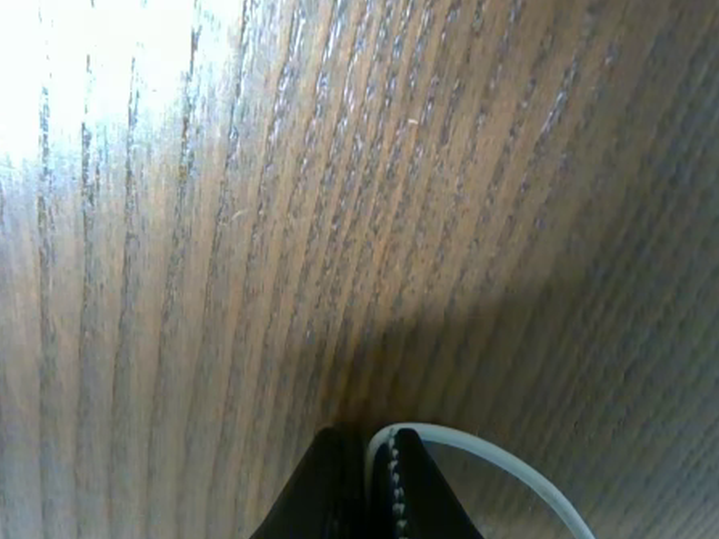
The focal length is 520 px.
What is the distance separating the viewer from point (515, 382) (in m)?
0.091

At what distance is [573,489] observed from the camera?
0.105 meters

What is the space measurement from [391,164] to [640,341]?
0.054 m

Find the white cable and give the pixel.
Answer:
(497, 457)

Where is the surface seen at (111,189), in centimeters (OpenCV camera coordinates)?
(-3.4, -1.1, 7.3)

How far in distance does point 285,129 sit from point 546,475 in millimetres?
83

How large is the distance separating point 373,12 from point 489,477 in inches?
3.35

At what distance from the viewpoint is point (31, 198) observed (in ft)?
0.241

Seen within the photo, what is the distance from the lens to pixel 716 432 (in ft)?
0.325

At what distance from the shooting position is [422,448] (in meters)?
0.083

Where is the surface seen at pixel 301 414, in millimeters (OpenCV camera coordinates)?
(-10, 26, 94)

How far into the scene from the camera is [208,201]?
0.074 metres

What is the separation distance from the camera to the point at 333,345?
86 mm

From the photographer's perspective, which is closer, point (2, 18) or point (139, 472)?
point (2, 18)

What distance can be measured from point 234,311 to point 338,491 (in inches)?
1.24

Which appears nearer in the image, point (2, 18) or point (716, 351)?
point (2, 18)

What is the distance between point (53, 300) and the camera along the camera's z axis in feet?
0.266

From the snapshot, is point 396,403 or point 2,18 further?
point 396,403
